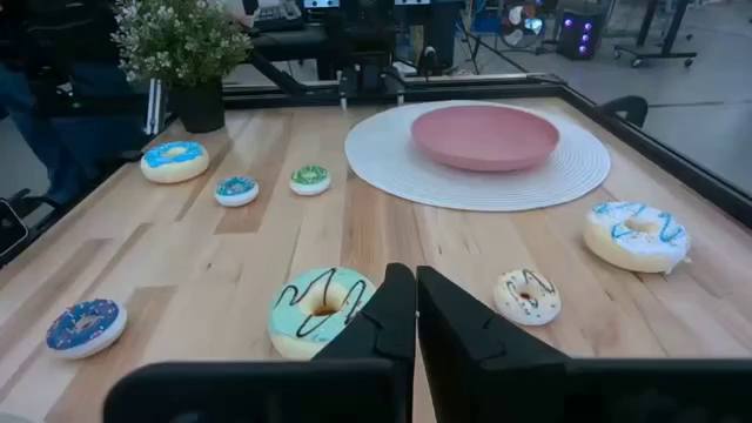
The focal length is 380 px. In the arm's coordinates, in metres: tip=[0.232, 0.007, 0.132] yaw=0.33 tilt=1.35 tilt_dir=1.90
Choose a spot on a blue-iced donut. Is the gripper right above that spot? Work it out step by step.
Blue-iced donut: at (87, 328)
Where the gripper would land: below the picture
Error right in the picture ~ -0.217 m
Error up in the picture ~ 0.099 m
Picture right, in the arm's axes = (cos(yaw), sin(yaw)) = (cos(0.33), sin(0.33)) = (0.946, 0.324)
Picture up, in the arm's axes = (-sin(yaw), cos(yaw)) = (-0.324, 0.946)
Move = error right * picture right + error up * picture up = -0.217 * (0.946, 0.324) + 0.099 * (-0.324, 0.946) = (-0.237, 0.023) m
Goal = tip + move = (0.232, 0.007) + (-0.237, 0.023) = (-0.005, 0.030) m
Length of the move = sqrt((-0.237)**2 + 0.023**2) = 0.238 m
Lined up (within 0.02 m)? 0.238 >= 0.02, so no
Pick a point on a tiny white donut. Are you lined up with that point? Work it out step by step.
Tiny white donut: at (525, 294)
Where the gripper would land: below the picture
Error right in the picture ~ 0.103 m
Error up in the picture ~ 0.128 m
Picture right, in the arm's axes = (cos(yaw), sin(yaw)) = (cos(0.33), sin(0.33)) = (0.946, 0.324)
Picture up, in the arm's axes = (-sin(yaw), cos(yaw)) = (-0.324, 0.946)
Move = error right * picture right + error up * picture up = 0.103 * (0.946, 0.324) + 0.128 * (-0.324, 0.946) = (0.056, 0.154) m
Goal = tip + move = (0.232, 0.007) + (0.056, 0.154) = (0.288, 0.161) m
Length of the move = sqrt(0.056**2 + 0.154**2) = 0.164 m
Lined up (within 0.02 m)? 0.164 >= 0.02, so no
